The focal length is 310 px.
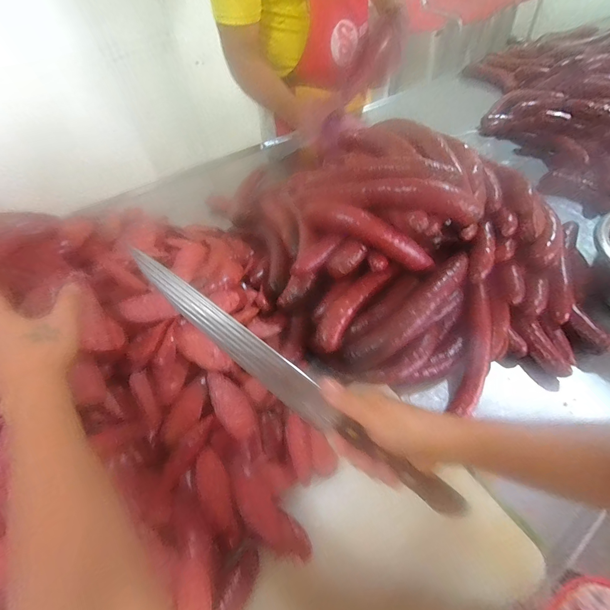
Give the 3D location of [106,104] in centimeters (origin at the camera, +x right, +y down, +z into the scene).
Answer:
(-120.8, -121.8, 187.9)

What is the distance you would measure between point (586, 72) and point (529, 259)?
0.86 metres

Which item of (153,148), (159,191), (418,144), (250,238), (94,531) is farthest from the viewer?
(153,148)

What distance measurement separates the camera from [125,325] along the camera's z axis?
37.7 centimetres

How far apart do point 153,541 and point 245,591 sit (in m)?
0.11

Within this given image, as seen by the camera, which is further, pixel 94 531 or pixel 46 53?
pixel 46 53

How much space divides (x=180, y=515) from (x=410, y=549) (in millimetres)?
263

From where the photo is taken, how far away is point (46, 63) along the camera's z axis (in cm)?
169.3

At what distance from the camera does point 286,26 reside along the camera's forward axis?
2.795 ft

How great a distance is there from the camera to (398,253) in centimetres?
45.8

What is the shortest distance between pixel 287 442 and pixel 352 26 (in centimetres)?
108.1

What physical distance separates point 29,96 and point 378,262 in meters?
2.40

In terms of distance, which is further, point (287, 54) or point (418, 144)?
point (287, 54)

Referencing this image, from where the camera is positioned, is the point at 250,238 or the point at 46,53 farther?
the point at 46,53

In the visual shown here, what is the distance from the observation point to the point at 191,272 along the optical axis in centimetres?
48.3

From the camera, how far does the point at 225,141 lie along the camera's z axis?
2118 mm

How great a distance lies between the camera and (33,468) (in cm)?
22.9

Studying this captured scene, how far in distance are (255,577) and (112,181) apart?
100.55 inches

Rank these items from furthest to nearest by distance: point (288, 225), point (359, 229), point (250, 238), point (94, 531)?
point (250, 238) → point (288, 225) → point (359, 229) → point (94, 531)

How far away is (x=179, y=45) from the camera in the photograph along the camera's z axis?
1.71m

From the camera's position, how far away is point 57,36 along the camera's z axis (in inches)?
63.39

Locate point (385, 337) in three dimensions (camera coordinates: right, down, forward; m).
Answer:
(0.112, 0.045, 0.434)

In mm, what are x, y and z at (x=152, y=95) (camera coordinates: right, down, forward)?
(-923, -1274, 1877)
